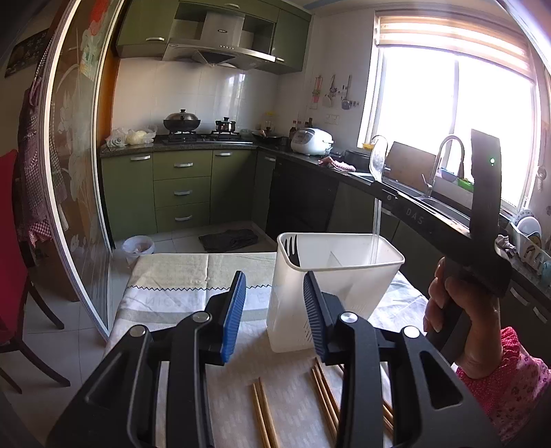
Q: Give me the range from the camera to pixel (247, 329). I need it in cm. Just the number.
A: 27.9
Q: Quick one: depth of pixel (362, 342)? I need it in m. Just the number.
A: 0.063
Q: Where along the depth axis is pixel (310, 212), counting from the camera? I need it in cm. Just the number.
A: 132.0
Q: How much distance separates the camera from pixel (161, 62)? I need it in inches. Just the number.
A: 50.4
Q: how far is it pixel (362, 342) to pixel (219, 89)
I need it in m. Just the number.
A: 2.255
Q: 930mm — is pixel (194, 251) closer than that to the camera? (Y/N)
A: N
